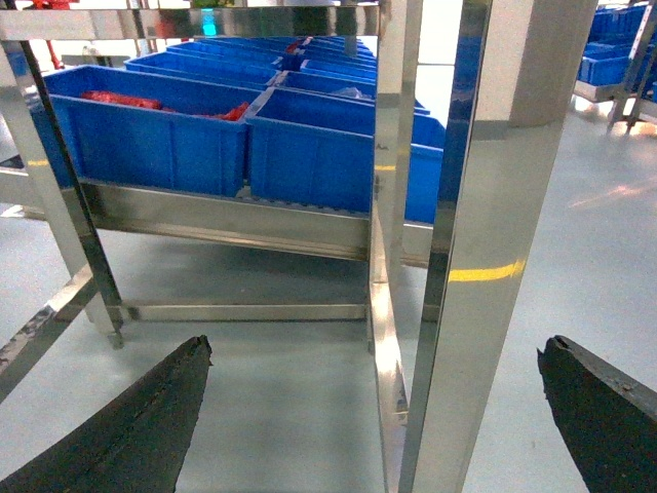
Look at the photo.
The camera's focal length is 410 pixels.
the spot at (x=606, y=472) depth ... 7.8 cm
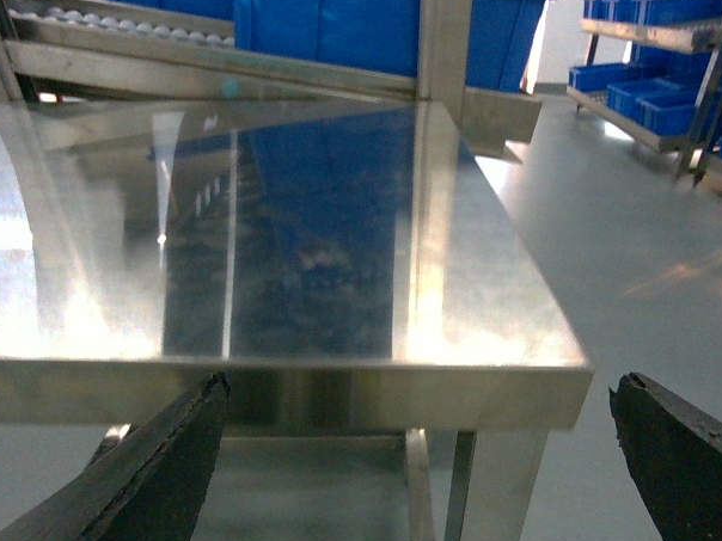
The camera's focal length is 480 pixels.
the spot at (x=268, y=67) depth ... 71.2 cm
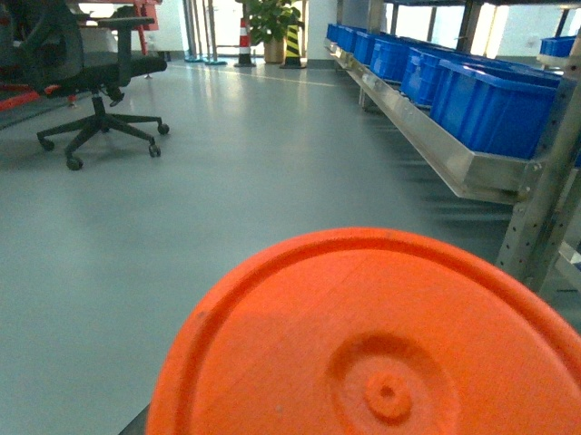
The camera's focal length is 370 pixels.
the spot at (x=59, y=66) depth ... 151.2 cm
